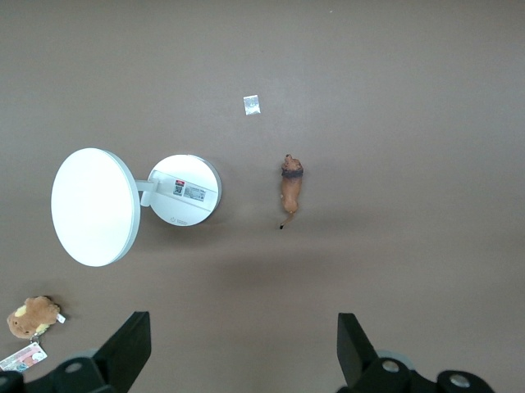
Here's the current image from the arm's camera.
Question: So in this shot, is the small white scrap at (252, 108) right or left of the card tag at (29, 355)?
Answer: Right.

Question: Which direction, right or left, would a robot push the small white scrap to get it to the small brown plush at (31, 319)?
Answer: Left.

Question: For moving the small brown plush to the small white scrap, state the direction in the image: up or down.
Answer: Up.

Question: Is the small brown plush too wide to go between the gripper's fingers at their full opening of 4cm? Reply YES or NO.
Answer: YES.

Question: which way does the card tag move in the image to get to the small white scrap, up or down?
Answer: Up.

